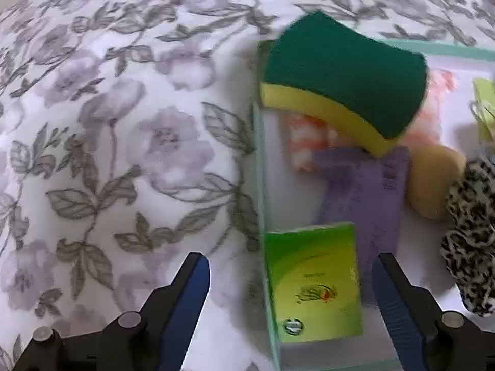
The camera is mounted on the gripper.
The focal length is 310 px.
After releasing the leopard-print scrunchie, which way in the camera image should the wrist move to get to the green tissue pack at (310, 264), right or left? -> left
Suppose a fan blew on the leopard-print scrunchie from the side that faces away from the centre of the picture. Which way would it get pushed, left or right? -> left
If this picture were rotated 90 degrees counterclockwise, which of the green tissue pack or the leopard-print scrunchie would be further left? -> the leopard-print scrunchie
